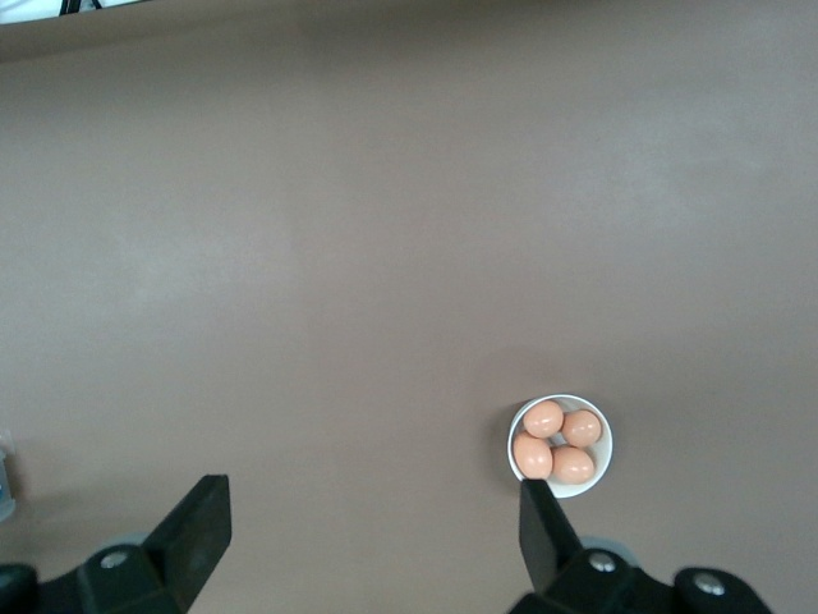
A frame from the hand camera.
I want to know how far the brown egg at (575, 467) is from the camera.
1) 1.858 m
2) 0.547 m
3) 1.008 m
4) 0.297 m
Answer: 2)
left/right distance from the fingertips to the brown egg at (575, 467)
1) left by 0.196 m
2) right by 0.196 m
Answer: 2)
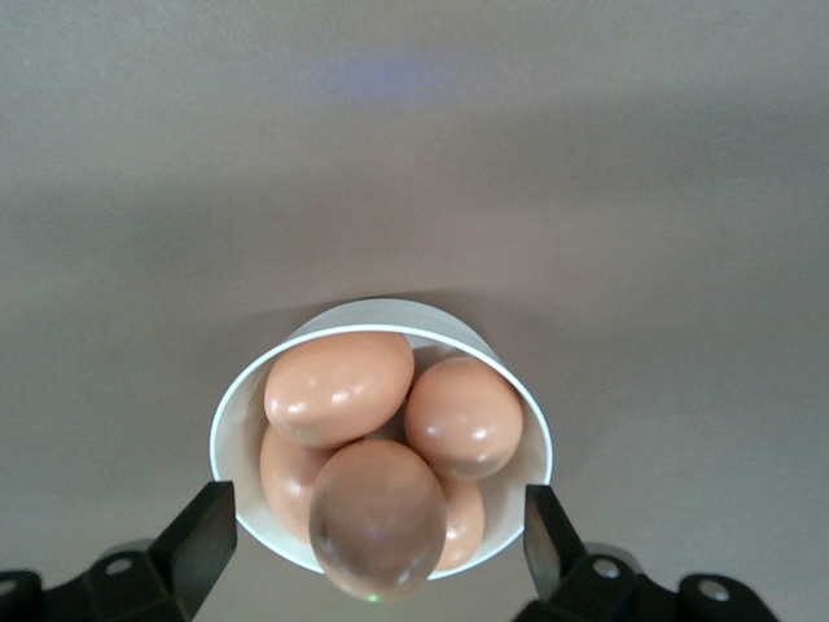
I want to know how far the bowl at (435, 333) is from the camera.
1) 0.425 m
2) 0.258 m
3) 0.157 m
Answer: 3)
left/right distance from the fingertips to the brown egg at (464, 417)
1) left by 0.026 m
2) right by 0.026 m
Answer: 2)
